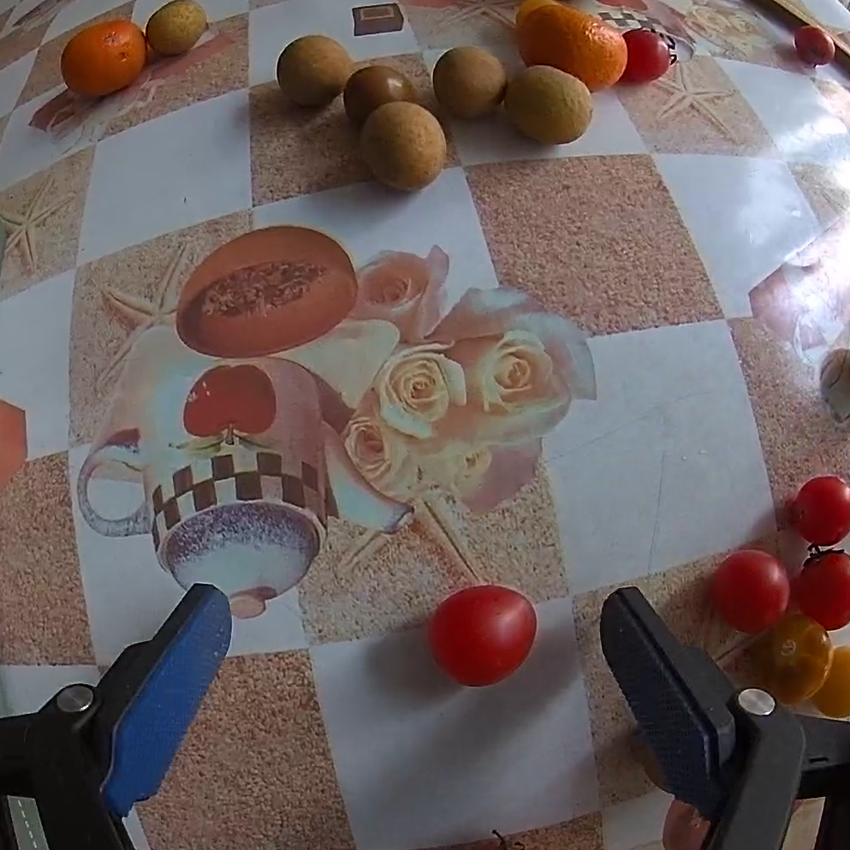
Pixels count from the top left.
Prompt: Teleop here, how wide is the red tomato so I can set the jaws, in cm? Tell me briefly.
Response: Close to 2.3 centimeters.

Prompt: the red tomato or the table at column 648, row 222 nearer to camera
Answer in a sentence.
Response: Pretty sure it's the red tomato.

